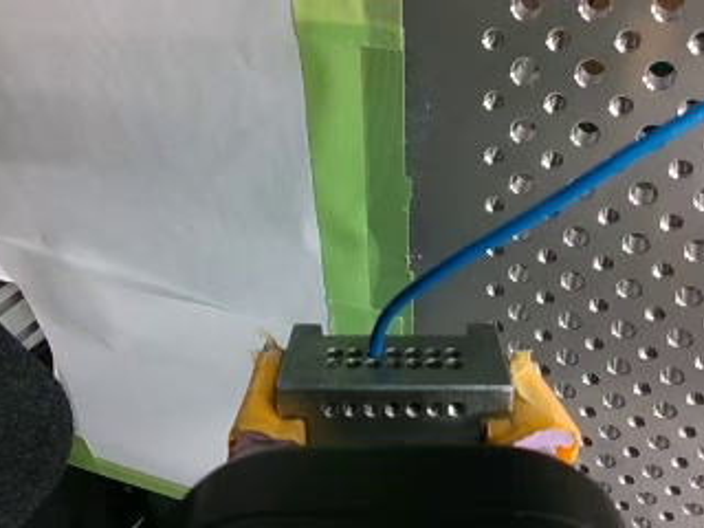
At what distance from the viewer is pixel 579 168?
0.737 feet

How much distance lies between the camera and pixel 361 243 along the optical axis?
0.285m

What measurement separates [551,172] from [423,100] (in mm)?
51

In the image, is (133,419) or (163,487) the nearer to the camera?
(133,419)

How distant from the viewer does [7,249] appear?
1.446ft

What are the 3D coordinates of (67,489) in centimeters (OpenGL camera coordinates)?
(-33.1, -26.3, -78.4)

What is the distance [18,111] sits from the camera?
0.345 metres

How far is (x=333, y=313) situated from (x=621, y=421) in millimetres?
139

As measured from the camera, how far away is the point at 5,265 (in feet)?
1.497

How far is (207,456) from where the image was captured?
0.465m

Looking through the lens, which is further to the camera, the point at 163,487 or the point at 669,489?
the point at 163,487

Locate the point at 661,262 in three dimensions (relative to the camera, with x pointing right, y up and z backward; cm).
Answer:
(11.2, 0.0, -23.6)

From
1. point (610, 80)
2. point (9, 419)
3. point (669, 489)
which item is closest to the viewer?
point (610, 80)

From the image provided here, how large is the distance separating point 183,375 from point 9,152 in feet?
0.527

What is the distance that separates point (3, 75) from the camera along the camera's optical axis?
0.333 meters

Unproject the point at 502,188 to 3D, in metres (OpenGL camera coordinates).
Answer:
(0.055, 0.028, -0.241)

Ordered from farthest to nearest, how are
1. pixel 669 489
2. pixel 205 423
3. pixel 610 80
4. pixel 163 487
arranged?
pixel 163 487, pixel 205 423, pixel 669 489, pixel 610 80

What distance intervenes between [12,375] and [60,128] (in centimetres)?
22.7

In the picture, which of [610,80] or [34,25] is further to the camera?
[34,25]

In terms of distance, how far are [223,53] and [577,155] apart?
0.140 metres

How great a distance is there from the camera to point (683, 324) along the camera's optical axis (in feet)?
0.797

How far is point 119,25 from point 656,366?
0.257 m

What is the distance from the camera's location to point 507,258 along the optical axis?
10.15 inches
